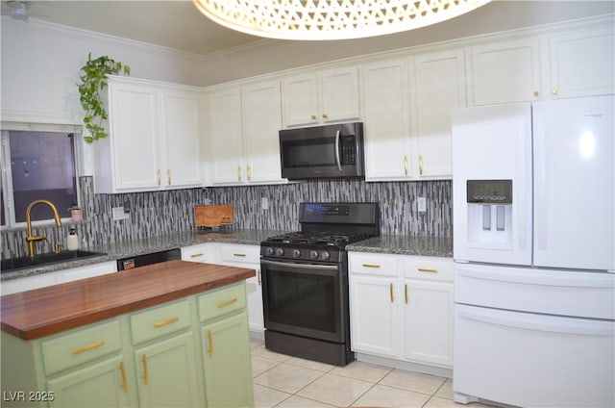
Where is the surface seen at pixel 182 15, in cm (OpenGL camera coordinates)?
(-95, 142, -367)

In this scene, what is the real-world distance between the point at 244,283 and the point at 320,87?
1.83 metres

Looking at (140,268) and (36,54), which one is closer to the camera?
(140,268)

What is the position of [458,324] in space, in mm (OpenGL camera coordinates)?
(890, -710, -2857)

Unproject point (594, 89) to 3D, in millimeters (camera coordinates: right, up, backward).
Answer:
(1690, 671, -2861)

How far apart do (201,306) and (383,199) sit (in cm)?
197

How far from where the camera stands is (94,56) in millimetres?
4039

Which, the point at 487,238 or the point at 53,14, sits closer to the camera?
the point at 487,238

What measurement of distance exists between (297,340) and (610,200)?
2285 millimetres

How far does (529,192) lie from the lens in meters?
2.59

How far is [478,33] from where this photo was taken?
3.57 metres

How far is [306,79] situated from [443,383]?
2445 mm

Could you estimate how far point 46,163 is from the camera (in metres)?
3.80

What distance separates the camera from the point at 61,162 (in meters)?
3.89

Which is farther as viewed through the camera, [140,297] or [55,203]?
[55,203]

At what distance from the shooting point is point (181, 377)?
90.5 inches

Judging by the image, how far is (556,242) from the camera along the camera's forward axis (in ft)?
8.29

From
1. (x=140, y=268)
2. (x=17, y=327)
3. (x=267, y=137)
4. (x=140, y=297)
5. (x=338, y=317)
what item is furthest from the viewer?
(x=267, y=137)

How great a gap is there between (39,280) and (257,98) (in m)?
2.18

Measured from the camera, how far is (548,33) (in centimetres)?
295

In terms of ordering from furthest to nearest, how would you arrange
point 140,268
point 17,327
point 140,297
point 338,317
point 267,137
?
point 267,137 > point 338,317 > point 140,268 > point 140,297 > point 17,327

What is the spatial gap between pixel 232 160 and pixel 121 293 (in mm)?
2344

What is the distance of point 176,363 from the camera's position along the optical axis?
2279mm
